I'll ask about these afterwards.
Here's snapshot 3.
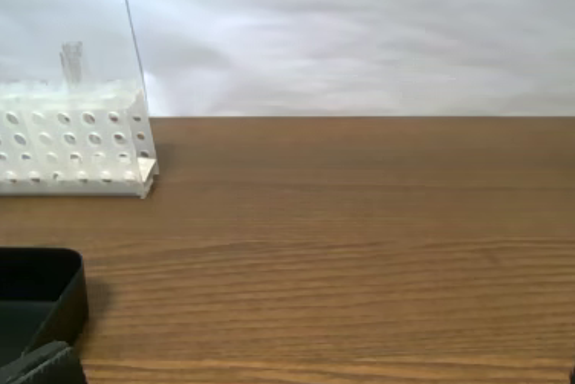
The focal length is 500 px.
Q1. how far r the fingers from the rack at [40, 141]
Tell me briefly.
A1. The gap is 43.3 cm.

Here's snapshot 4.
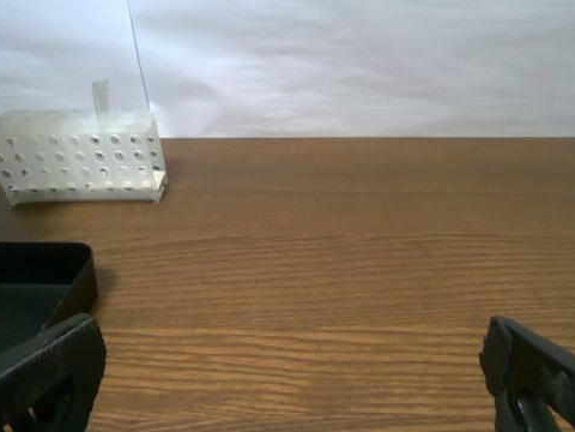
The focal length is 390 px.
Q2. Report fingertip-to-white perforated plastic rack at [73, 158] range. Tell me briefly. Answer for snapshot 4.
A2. 43.0 cm from the fingertips.

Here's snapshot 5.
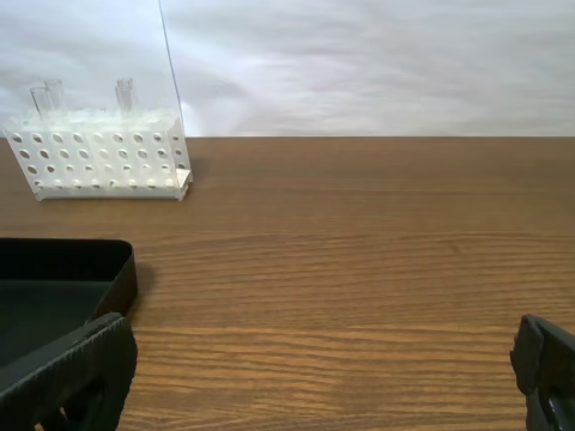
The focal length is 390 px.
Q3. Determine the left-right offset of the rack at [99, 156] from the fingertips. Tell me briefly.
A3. Approximately 27.4 cm left.

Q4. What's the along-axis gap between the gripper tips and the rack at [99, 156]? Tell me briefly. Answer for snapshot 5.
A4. Approx. 31.8 cm.

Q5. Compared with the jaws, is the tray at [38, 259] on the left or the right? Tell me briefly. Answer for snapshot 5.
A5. Left, no doubt.

